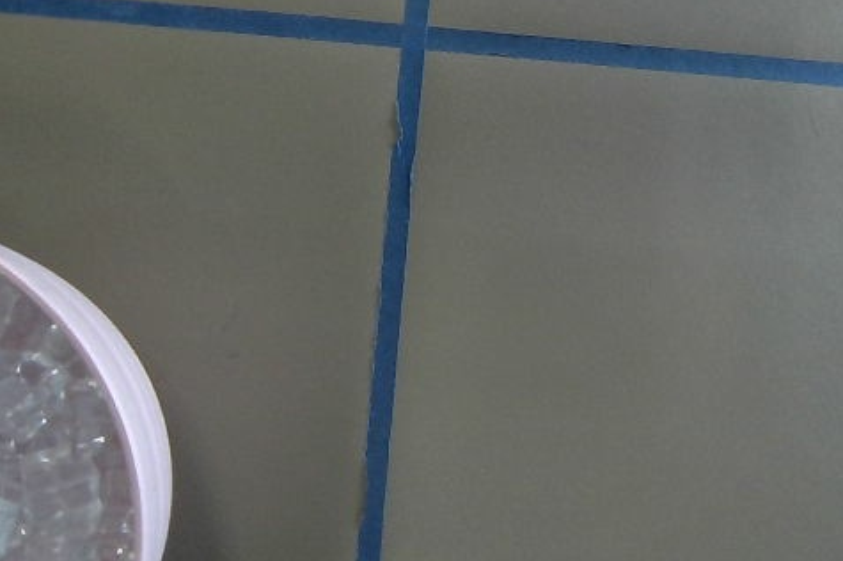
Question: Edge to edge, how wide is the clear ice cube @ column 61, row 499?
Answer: 0.025 m.

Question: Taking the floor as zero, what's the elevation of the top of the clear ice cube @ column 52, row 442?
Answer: 0.058 m.

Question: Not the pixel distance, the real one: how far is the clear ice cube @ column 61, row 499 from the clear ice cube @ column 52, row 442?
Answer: 0.020 m.

